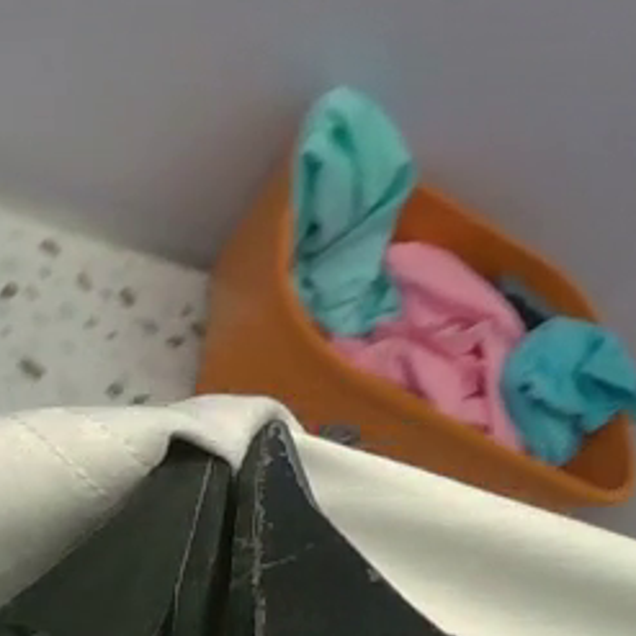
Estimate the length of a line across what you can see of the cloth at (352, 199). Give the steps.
True span ≈ 21.2 cm
Edges: (352, 91), (352, 333)
Span in pixels = 333 − 91 = 242 px
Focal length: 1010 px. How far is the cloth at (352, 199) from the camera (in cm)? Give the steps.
Depth = focal length × true span ÷ span in pixels = 1010 × 21.2 ÷ 242 = 88.5 cm
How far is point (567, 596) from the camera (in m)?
0.19
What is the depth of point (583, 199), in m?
1.00
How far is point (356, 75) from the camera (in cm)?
82.7
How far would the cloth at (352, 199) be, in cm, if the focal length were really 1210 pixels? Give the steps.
Depth = focal length × true span ÷ span in pixels = 1210 × 21.2 ÷ 242 = 106.0 cm
